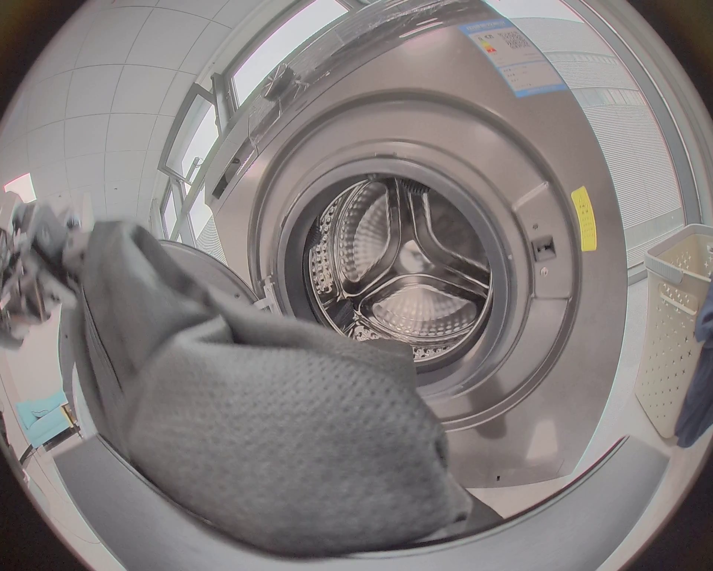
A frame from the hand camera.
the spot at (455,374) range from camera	20.4 cm.
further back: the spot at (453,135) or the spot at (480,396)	The spot at (480,396).
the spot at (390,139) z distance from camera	17.0 cm.
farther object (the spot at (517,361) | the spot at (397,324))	The spot at (397,324).
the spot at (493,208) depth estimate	14.6 cm.
